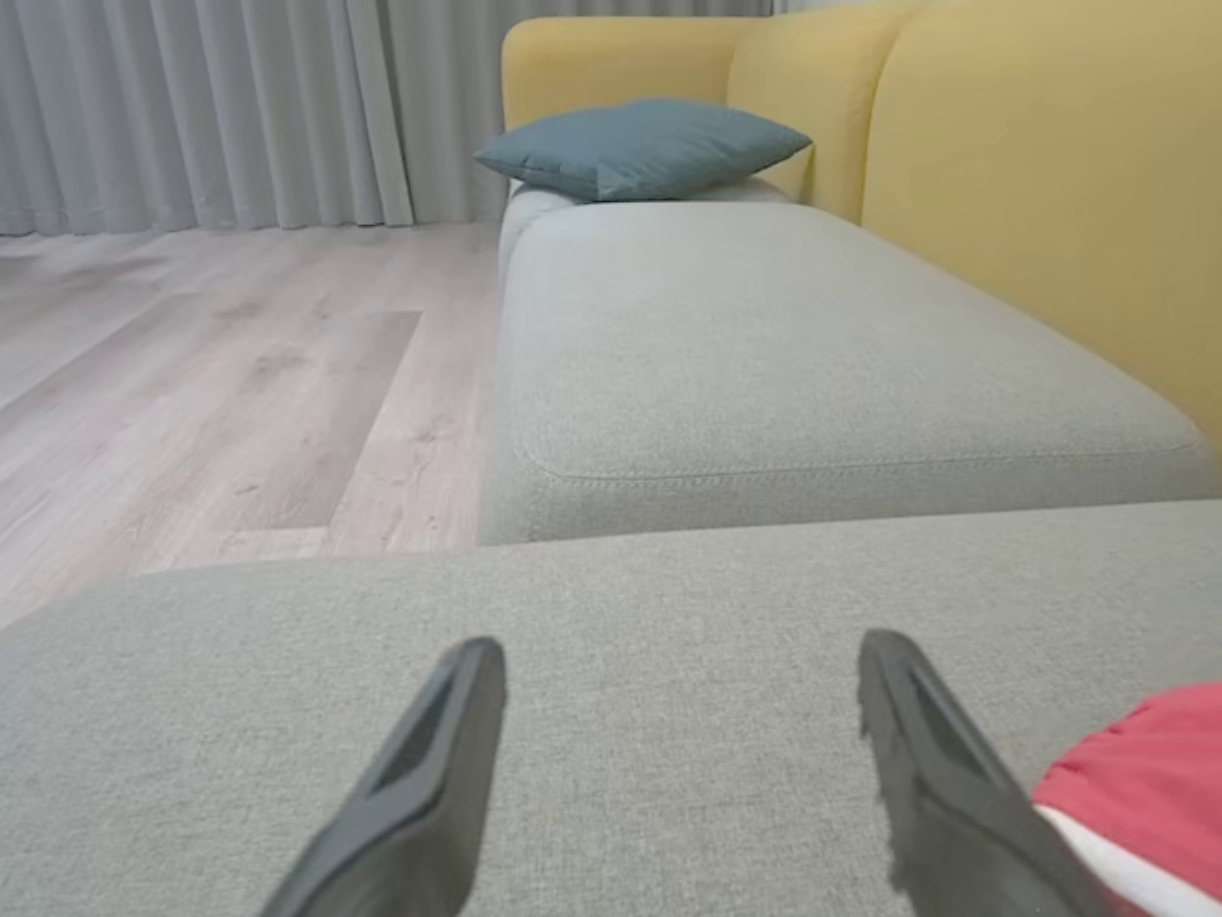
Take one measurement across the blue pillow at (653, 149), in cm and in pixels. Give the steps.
True size ≈ 62.8 cm
Opposite edges: (483, 164), (806, 137)
Apparent size = √((806 - 483)² + (164 - 137)²) = 324 px
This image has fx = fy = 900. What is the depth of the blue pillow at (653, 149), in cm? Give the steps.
Distance = focal length · true size / apparent size = 900 · 62.8 / 324 = 174.4 cm
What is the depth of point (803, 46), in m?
1.836
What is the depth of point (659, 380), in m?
0.694
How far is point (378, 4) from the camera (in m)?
3.126
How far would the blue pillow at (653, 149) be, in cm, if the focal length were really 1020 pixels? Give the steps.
Distance = focal length · true size / apparent size = 1020 · 62.8 / 324 = 197.7 cm
